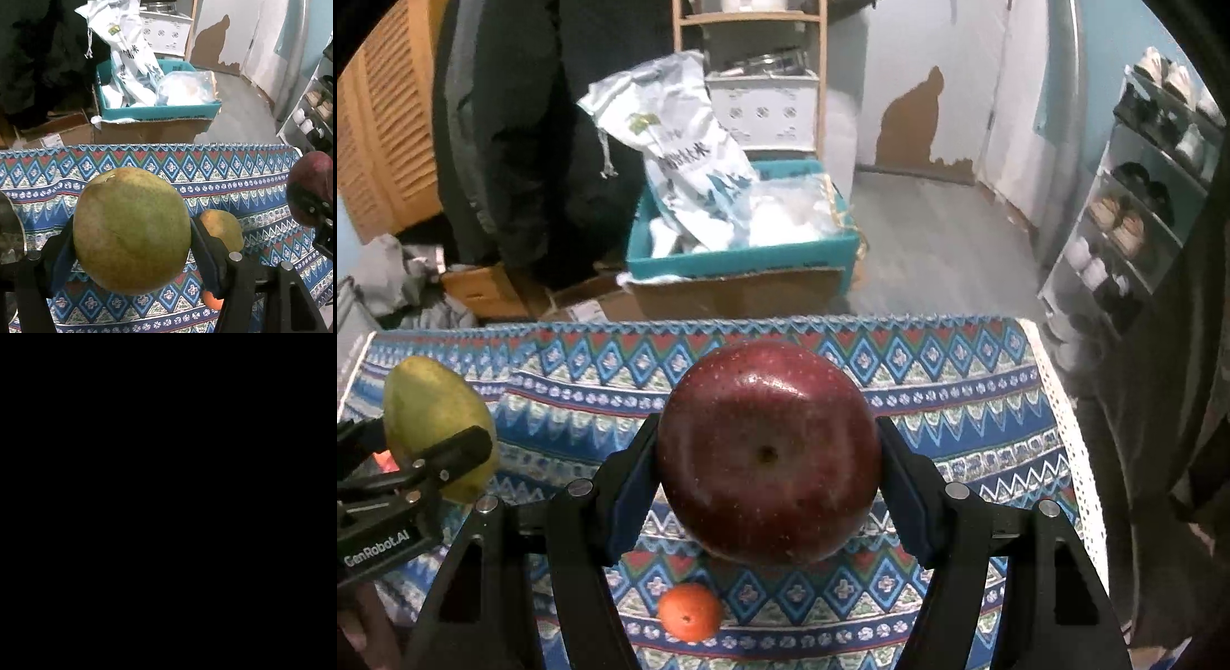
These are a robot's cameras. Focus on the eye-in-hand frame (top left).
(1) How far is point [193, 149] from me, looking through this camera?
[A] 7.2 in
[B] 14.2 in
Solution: [B]
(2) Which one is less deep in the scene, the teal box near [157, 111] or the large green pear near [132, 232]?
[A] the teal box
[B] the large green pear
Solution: [B]
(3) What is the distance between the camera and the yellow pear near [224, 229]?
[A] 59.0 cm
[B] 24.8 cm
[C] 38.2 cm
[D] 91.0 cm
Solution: [B]
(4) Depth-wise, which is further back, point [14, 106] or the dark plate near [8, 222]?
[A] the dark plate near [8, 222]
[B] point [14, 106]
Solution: [B]
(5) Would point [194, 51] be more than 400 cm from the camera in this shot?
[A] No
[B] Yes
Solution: [A]
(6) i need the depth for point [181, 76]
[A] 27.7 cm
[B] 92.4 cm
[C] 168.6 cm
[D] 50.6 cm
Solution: [D]
